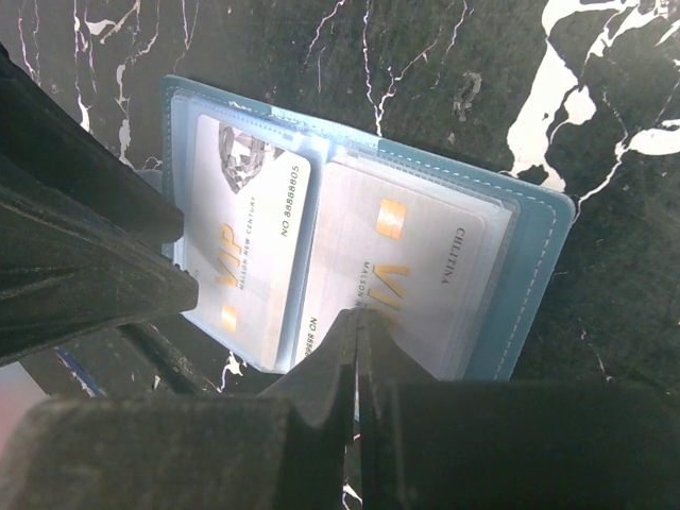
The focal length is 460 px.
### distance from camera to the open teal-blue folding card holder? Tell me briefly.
Somewhere near 126mm.

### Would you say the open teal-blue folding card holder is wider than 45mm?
Yes.

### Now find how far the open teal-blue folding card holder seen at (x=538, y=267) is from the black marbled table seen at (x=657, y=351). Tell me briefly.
Just about 36mm.

